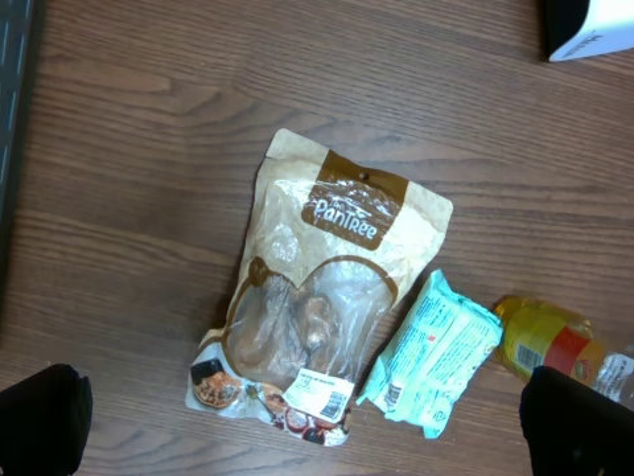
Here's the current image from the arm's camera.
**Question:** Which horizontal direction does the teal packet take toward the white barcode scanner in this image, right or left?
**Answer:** Right.

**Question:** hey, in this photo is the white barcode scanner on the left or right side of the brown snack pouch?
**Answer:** Right.

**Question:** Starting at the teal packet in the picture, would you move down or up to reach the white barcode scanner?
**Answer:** Up.

